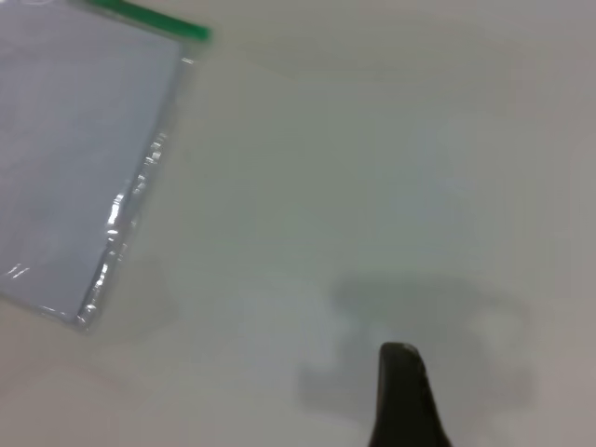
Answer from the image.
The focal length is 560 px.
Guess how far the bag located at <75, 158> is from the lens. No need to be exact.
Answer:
It's 42 centimeters away.
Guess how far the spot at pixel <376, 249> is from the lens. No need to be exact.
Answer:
It's 41 centimeters away.
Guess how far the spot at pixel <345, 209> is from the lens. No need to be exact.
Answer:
It's 41 centimeters away.
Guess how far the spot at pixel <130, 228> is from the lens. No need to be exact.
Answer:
It's 41 centimeters away.
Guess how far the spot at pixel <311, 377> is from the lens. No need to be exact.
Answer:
It's 40 centimeters away.
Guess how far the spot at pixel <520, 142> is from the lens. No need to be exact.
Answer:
It's 42 centimeters away.
